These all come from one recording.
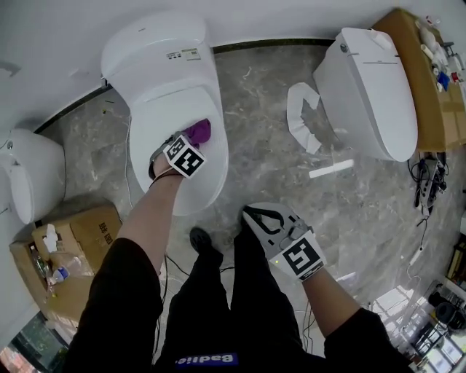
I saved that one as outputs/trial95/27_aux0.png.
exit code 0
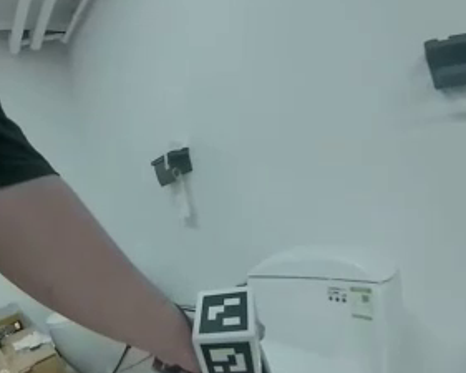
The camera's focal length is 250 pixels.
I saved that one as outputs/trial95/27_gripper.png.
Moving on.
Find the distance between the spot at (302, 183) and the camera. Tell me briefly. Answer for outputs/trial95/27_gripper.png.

877 millimetres.

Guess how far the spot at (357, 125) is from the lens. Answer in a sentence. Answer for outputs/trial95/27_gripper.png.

The spot at (357, 125) sits about 754 millimetres away.

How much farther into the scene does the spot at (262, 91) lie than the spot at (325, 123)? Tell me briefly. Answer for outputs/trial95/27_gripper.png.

Just about 126 millimetres.

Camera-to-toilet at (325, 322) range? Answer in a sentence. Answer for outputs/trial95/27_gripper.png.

It's about 532 millimetres away.

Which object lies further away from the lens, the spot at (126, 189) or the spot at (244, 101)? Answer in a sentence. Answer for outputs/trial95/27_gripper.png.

The spot at (126, 189) sits farther back.

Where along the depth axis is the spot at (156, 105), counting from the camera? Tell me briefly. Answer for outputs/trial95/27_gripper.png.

Looks like 1299 millimetres.

